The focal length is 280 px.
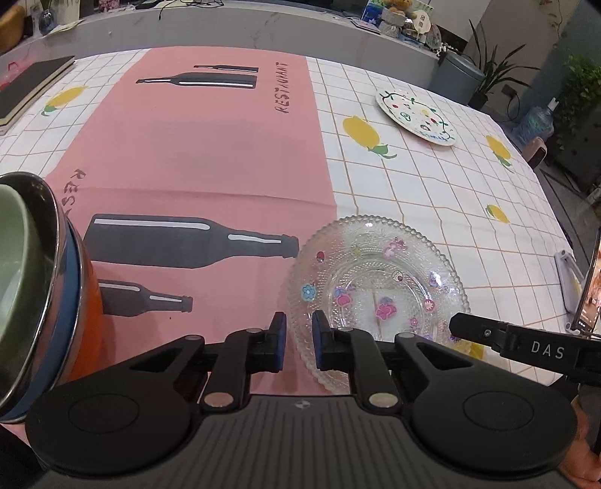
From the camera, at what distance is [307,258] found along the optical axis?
0.186 metres

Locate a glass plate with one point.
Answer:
(375, 289)

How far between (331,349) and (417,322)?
0.394ft

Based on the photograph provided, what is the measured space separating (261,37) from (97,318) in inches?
58.09

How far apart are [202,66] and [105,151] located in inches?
8.47

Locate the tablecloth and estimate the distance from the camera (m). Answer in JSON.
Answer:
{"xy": [431, 196], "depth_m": 0.288}

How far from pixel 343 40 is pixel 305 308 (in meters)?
1.478

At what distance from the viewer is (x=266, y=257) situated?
0.668 ft

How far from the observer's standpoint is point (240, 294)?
0.185 m

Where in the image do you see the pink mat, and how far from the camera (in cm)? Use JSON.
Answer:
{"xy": [210, 158], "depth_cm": 24.1}

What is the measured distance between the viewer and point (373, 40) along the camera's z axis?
3.666 feet

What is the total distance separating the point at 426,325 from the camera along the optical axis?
193mm

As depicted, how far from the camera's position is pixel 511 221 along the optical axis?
0.316 meters

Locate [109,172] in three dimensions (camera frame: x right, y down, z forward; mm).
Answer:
(-178, -74, 209)

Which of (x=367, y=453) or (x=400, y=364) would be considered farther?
(x=400, y=364)

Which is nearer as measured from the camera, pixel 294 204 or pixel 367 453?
pixel 367 453

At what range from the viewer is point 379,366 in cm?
7.5

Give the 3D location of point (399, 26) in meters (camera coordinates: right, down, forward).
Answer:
(0.540, -1.239, 1.107)

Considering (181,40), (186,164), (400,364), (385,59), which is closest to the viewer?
(400,364)

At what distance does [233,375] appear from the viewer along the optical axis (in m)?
0.070
